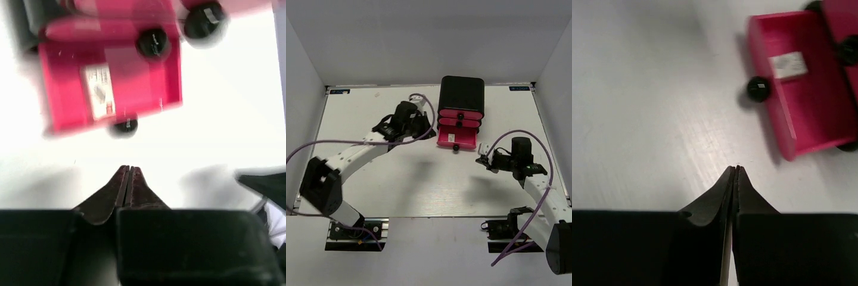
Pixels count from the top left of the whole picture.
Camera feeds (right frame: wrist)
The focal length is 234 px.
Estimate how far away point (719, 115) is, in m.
0.273
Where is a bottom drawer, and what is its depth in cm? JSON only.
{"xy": [817, 100], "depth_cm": 30.9}
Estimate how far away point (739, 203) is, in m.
0.087
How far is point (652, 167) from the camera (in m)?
0.238
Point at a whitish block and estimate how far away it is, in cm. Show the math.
Position in the image: (787, 65)
Edges: (785, 53), (791, 77)
Span in the image = sqrt((791 - 785)^2 + (77 - 53)^2) = 25 px
Physical span ≈ 3.1 cm
Depth = focal length * physical span / span in the image = 234 * 3.1 / 25 = 29.0 cm
